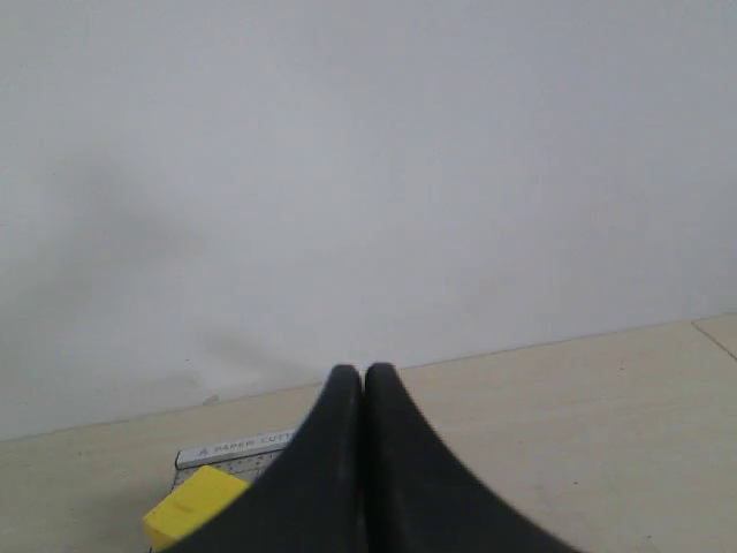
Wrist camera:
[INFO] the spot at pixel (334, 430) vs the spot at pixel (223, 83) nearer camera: spot at pixel (334, 430)
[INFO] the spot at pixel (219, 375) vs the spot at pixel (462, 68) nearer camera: spot at pixel (462, 68)
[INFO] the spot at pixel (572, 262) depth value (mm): 661
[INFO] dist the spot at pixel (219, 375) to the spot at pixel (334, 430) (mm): 654
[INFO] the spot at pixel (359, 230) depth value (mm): 639
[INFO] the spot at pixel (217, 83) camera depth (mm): 576
